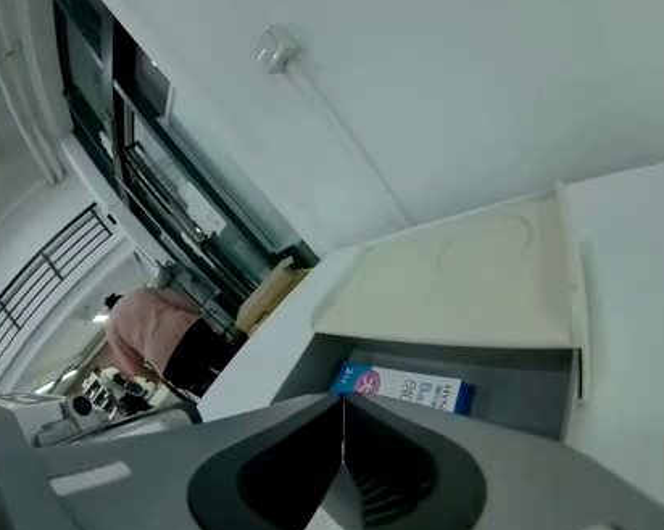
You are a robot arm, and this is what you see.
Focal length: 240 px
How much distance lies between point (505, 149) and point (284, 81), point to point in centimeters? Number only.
50.5

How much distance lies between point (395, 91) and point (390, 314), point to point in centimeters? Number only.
43.8

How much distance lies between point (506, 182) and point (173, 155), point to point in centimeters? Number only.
196.3

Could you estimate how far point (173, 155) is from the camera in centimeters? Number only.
150.7

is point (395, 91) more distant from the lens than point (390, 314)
Yes.

